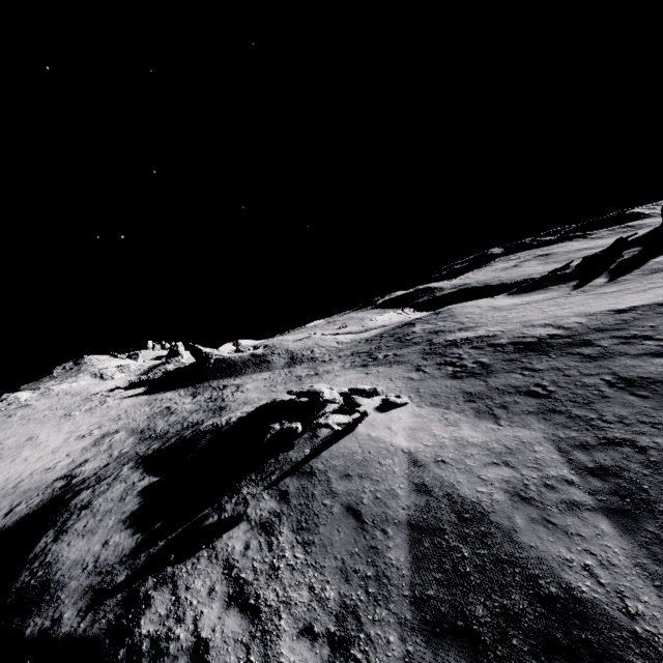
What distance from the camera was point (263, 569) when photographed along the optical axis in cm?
774

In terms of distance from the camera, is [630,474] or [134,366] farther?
[134,366]

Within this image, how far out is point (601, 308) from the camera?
62.7 ft

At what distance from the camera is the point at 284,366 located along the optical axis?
38906 mm

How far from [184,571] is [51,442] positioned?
1156 inches

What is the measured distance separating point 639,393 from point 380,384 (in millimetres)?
10449

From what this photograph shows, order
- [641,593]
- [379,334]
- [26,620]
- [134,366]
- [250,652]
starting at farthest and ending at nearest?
[134,366] > [379,334] > [26,620] > [250,652] > [641,593]

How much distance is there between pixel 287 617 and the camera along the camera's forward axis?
6.59 meters

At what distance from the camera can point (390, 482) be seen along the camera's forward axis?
31.0 ft

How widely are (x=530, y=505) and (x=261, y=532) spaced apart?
6.64 meters

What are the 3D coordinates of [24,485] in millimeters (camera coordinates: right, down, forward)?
(-19545, 9789, 21094)

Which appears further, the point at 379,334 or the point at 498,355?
the point at 379,334

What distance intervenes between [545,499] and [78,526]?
15.0 metres

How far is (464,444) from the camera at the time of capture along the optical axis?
1000 centimetres

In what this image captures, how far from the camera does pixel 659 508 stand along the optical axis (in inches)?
252

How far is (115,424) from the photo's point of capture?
31.3 meters

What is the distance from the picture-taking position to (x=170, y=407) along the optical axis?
111 ft

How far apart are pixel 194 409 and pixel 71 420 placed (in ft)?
50.5

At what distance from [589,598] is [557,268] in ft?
157

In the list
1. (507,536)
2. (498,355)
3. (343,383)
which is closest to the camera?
(507,536)

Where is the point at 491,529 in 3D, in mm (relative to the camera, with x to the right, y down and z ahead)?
(3421, 4240, 7086)

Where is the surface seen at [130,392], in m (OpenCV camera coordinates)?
(-26.95, 8.11, 44.34)

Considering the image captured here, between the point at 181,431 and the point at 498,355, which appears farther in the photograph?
the point at 181,431
